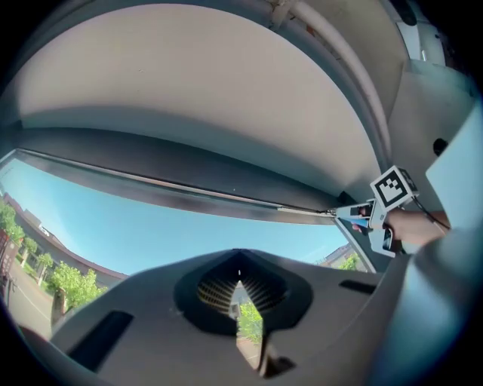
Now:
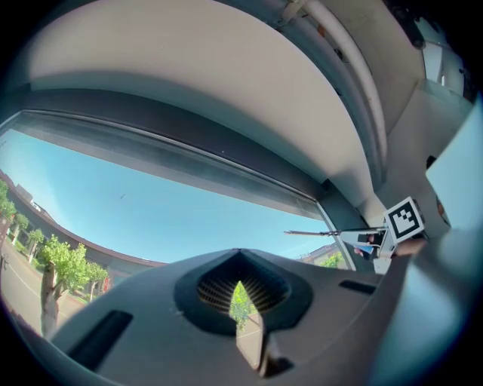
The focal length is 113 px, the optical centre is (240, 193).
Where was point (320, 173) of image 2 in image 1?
[334, 186]
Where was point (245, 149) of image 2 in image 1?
[258, 180]
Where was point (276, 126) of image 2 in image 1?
[290, 148]
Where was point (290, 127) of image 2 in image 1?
[305, 147]
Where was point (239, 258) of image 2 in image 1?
on the gripper
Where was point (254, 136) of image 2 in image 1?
[266, 163]
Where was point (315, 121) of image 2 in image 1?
[331, 136]
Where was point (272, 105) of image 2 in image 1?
[284, 125]
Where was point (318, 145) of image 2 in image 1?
[334, 160]
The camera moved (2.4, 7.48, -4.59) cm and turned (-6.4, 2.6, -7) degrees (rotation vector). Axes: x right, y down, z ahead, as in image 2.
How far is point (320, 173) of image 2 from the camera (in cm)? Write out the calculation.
Same point in image 1: (334, 186)
Lens distortion: too large to triangulate
Depth ≈ 47.7 cm
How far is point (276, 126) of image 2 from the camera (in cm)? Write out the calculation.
Same point in image 1: (290, 148)
Lens distortion: too large to triangulate
Depth ≈ 31.0 cm
